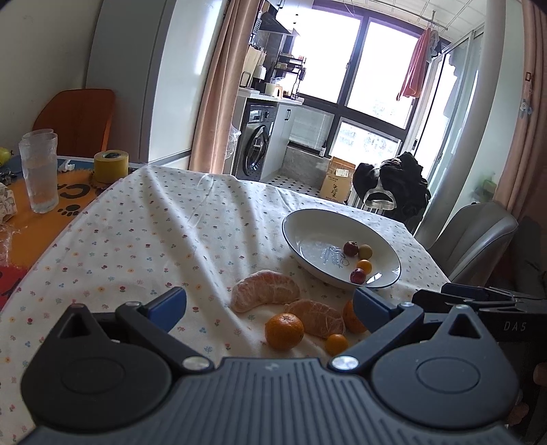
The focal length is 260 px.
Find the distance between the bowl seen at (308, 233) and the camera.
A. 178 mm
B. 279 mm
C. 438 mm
C

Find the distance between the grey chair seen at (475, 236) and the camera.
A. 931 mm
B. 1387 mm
A

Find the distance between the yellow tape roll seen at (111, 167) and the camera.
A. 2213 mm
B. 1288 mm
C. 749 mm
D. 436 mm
D

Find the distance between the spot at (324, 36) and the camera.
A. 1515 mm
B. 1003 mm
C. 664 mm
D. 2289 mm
D

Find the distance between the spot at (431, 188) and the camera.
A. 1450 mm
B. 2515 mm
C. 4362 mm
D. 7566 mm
A

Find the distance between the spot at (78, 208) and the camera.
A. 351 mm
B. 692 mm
A

